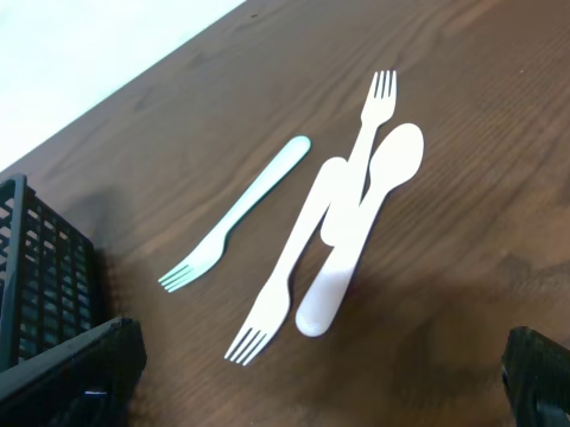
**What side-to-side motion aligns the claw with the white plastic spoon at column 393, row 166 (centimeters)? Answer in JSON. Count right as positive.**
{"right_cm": 5.1}

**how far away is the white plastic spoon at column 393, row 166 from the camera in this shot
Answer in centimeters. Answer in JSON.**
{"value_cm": 27.5}

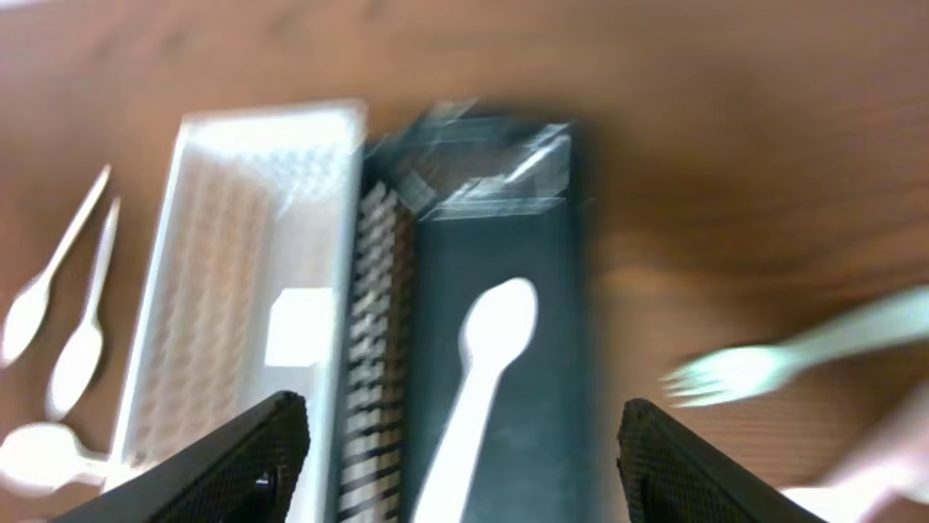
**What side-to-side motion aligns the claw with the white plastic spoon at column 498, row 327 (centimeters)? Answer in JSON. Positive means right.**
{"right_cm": 2.3}

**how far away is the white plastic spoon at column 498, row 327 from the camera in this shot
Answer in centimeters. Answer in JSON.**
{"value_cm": 29.5}

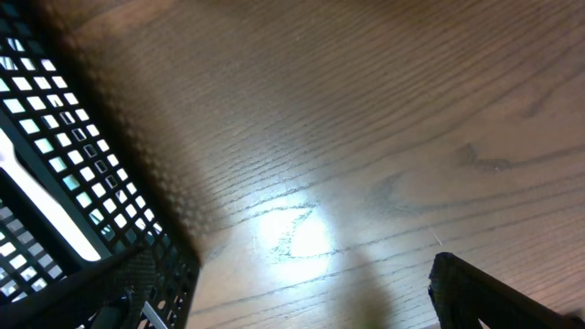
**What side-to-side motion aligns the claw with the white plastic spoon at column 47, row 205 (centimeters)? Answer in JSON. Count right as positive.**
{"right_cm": -20.0}

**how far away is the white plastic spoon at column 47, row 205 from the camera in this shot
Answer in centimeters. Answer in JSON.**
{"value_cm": 24.2}

